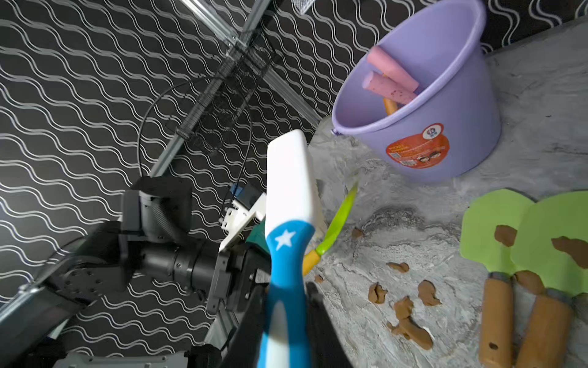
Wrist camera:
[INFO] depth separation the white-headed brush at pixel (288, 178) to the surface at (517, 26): 22.9 centimeters
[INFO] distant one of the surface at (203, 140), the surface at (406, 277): The surface at (203, 140)
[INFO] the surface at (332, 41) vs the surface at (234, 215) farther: The surface at (332, 41)
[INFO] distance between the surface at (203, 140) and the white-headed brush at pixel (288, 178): 61.3 centimeters
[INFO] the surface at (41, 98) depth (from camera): 49.1 centimeters
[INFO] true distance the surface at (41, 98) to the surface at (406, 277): 85.2 centimeters
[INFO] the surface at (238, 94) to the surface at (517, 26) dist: 68.7 centimeters
